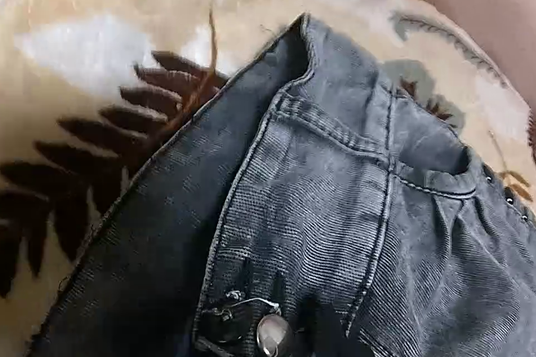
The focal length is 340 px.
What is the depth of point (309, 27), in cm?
16.7
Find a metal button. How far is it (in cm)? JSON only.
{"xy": [273, 335], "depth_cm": 10.5}
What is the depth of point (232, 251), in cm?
11.5
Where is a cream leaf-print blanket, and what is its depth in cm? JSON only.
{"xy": [31, 80], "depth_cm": 9.1}
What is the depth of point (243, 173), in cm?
12.6
